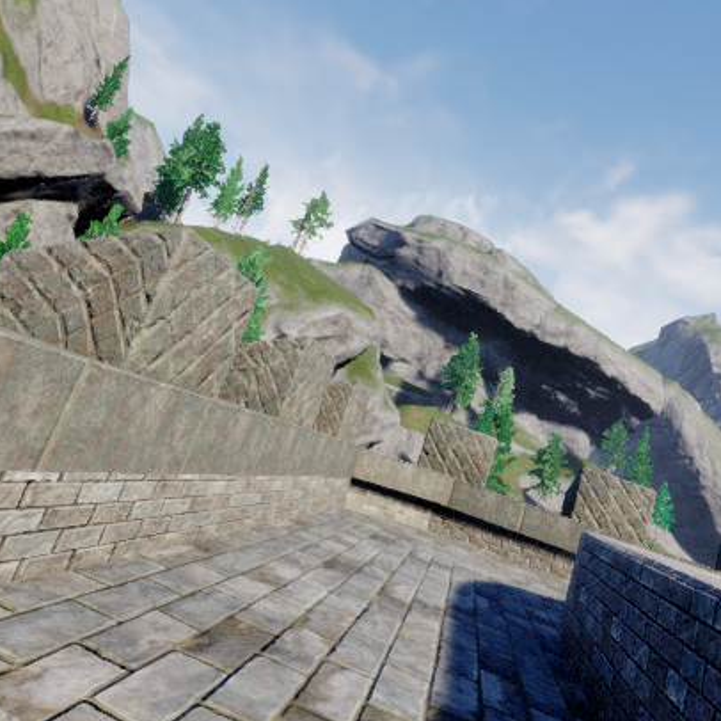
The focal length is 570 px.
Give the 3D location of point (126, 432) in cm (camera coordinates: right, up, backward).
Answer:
(-128, -37, -326)

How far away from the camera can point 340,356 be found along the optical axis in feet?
171

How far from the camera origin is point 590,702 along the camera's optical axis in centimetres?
401

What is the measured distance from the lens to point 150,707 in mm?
2223

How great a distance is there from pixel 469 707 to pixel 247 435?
2.57 m

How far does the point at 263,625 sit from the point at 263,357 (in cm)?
356

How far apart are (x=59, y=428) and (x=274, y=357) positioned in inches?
152

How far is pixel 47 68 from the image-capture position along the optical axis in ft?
199

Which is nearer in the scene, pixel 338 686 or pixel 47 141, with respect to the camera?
pixel 338 686

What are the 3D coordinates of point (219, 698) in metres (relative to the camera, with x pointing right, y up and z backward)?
(-0.55, -1.32, -2.45)

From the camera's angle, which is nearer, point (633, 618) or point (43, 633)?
point (43, 633)

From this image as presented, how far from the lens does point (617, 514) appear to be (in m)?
10.7

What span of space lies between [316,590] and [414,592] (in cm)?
150

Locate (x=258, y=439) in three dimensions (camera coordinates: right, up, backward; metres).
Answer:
(-0.89, -0.66, -5.18)

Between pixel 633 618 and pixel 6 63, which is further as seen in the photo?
pixel 6 63

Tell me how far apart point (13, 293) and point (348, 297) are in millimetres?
53313

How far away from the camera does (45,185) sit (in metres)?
38.1

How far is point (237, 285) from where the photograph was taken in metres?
4.47

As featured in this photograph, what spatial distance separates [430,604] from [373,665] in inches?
85.1

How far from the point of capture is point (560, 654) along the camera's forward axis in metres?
5.13

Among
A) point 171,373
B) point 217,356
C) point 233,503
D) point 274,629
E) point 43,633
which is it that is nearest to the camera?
point 43,633

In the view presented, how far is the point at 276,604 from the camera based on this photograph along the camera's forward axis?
3782mm

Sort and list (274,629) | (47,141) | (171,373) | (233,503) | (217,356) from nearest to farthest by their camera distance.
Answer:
(274,629), (171,373), (217,356), (233,503), (47,141)
